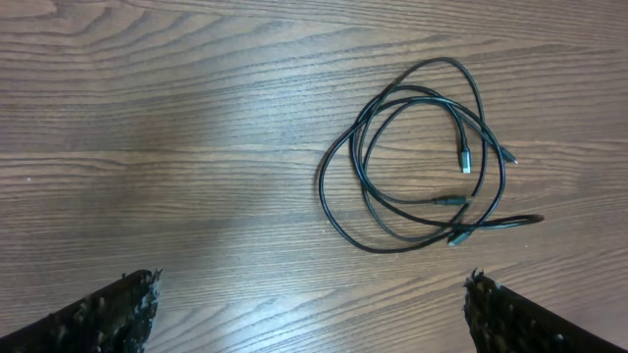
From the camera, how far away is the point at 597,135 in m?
0.43

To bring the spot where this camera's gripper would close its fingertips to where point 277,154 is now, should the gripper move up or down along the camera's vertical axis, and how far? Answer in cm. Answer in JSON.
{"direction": "up", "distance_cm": 5.6}

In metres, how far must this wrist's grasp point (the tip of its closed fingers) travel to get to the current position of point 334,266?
0.27

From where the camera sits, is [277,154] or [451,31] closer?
[277,154]

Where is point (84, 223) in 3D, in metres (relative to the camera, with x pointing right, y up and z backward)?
(-0.208, -0.042, -0.285)

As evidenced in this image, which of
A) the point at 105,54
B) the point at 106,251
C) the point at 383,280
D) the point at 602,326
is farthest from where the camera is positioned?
the point at 602,326

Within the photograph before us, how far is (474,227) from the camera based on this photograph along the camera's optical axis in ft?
1.23

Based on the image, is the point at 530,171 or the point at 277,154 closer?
the point at 277,154

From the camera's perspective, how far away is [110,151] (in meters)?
0.28

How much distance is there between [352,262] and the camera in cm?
36.1

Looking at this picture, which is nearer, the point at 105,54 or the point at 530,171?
the point at 105,54

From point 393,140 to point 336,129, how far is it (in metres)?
0.07

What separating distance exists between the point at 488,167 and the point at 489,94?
0.287 feet

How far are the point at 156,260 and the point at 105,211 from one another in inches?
2.54

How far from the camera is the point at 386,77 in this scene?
0.34 m

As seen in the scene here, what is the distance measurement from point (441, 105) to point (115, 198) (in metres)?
0.35

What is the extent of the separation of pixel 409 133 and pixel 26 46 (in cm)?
35.9

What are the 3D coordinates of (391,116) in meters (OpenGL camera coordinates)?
(0.082, 0.066, -0.346)

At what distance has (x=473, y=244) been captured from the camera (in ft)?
1.32

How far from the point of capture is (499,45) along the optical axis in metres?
0.37

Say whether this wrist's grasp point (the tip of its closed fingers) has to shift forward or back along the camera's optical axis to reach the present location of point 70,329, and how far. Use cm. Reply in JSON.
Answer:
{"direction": "back", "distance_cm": 3.2}

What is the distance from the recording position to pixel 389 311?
38.3 centimetres

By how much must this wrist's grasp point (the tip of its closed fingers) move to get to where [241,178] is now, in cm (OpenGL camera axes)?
(-7.1, 3.2, -22.0)

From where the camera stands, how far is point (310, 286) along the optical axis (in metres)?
0.35

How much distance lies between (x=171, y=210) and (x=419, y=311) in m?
0.31

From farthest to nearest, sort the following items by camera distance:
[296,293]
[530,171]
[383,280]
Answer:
[530,171]
[383,280]
[296,293]

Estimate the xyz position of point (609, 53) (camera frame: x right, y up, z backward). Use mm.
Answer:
(388, 163, -416)
